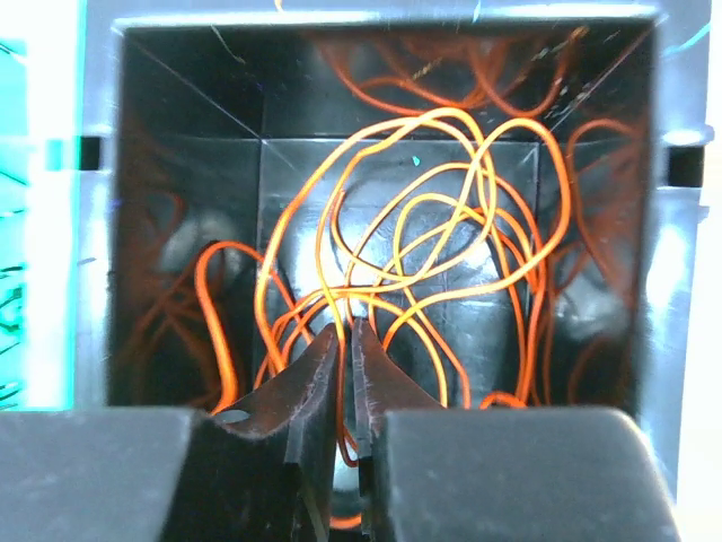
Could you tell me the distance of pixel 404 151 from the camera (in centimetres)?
16.0

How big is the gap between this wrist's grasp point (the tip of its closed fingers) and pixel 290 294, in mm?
30

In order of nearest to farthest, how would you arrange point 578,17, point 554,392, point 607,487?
point 607,487 < point 578,17 < point 554,392

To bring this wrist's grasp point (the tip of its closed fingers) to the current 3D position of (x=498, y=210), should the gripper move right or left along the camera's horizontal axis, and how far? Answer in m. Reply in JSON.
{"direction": "right", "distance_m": 0.052}

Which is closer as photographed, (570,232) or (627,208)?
(627,208)

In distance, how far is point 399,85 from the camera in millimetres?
116

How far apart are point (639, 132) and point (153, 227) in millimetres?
107

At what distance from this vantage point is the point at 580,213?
0.118m

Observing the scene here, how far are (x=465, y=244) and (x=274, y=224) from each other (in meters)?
0.069

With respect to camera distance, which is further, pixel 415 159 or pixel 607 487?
pixel 415 159

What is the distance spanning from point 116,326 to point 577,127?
0.124 m

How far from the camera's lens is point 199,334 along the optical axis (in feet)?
0.416

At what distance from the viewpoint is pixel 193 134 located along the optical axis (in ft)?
0.382

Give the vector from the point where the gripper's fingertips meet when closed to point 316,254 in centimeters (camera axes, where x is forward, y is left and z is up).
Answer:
(1.4, 1.2, 2.6)

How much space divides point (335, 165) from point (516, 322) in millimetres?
85

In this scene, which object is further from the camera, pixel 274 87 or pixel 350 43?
pixel 274 87

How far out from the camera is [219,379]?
0.460ft

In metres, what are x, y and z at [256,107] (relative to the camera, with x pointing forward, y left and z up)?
(0.133, 0.032, 0.050)

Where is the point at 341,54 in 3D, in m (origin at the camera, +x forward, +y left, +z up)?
(0.100, 0.005, 0.050)

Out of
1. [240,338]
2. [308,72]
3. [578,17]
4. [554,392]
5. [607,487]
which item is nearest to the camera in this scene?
[607,487]

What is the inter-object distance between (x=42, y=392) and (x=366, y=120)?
11.2cm

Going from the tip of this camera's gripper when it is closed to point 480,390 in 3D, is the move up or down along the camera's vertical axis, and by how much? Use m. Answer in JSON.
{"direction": "down", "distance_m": 0.022}

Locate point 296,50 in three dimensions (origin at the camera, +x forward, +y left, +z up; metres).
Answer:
(0.099, 0.015, 0.050)

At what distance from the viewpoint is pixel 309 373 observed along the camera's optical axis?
0.105m

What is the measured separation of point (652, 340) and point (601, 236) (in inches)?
1.16

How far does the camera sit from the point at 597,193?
10.8 centimetres

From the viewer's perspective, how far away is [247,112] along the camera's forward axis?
0.445 ft
